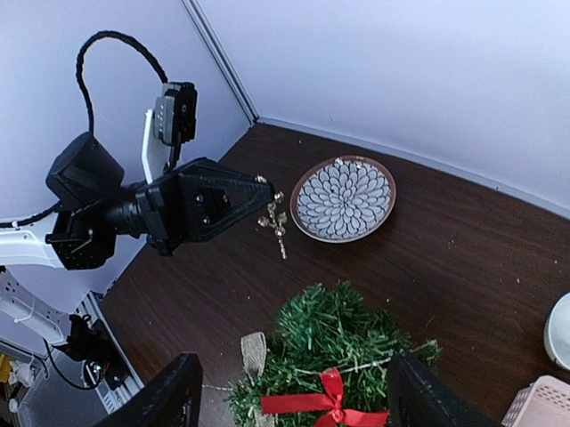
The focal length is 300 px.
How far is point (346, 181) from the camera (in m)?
0.62
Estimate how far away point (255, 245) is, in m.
0.61
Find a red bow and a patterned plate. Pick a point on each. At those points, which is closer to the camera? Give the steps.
Red bow: pixel (291, 404), depth ~ 17.2 cm
Patterned plate: pixel (343, 199), depth ~ 59.3 cm
Compare the depths: 17.2 < 59.3
Closer to the camera: red bow
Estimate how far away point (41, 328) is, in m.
0.40
